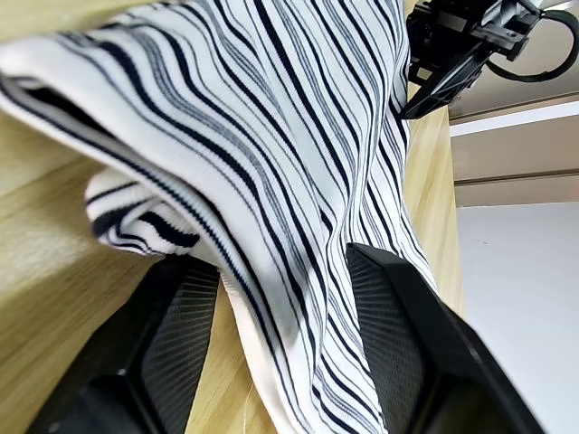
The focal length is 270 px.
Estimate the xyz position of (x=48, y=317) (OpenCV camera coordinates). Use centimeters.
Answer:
(-5.8, 2.1, 6.6)

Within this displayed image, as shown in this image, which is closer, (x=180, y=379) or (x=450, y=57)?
(x=180, y=379)

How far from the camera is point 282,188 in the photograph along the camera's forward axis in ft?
0.314

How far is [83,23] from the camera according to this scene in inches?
2.82

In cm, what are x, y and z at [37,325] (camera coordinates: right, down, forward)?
(-6.0, 2.2, 6.5)

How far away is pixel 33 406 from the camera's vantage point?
0.206 feet

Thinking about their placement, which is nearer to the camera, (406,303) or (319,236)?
(406,303)

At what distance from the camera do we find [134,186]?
0.070 metres

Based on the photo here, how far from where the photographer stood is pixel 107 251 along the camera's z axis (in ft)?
0.242

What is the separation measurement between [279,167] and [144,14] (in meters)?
0.058

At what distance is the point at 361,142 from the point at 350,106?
0.019 meters

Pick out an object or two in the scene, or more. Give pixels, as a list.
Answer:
- layered cloth [270,136]

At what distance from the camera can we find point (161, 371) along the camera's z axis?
6.0cm

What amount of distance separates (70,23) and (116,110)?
0.028 m

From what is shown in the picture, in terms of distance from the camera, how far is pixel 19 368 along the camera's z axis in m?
0.061

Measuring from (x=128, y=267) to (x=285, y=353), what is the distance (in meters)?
0.061

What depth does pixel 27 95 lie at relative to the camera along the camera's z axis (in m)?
0.060

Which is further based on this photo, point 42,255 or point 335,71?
point 335,71
